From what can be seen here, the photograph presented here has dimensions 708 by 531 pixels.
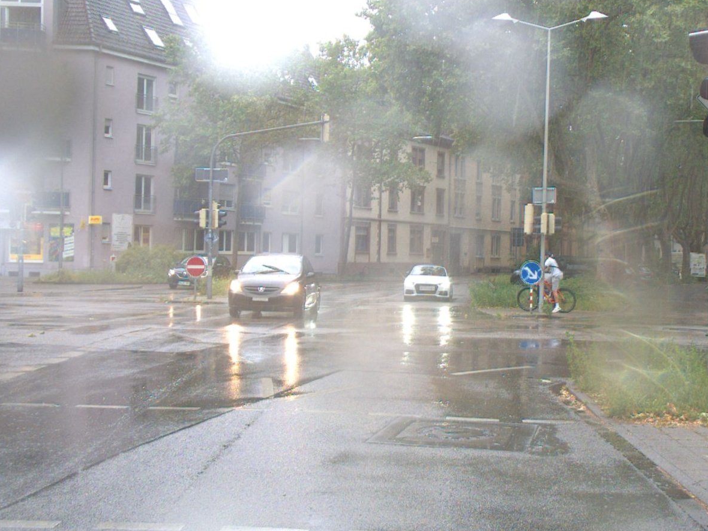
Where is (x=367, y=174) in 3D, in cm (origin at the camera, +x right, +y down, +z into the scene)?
(97, -630, 7035)

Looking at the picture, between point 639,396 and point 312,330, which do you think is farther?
point 312,330

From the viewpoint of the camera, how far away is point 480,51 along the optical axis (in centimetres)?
3322

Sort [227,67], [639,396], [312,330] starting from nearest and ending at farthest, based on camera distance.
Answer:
[639,396]
[312,330]
[227,67]

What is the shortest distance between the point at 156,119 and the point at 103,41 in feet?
18.2

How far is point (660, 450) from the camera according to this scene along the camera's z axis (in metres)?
7.64

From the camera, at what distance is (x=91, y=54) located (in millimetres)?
53685

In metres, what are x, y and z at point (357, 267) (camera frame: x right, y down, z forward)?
(0.26, 0.13, 74.52)

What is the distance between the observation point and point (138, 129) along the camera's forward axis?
56.5m

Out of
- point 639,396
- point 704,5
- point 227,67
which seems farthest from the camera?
point 227,67

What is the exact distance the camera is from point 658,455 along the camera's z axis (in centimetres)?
736

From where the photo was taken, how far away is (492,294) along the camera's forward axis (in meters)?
32.3

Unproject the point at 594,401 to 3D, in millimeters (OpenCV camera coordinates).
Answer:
(2511, 1349, 9978)

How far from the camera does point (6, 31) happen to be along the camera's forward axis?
5285 cm

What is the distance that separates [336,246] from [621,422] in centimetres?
6388

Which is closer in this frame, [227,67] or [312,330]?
[312,330]

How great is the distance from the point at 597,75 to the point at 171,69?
31270 millimetres

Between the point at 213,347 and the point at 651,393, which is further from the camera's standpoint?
the point at 213,347

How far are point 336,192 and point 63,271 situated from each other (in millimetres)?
29704

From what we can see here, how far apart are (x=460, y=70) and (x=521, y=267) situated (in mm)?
8876

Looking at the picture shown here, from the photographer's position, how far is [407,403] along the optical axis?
32.6ft

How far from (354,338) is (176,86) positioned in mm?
45626

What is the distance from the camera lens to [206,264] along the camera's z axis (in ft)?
99.0
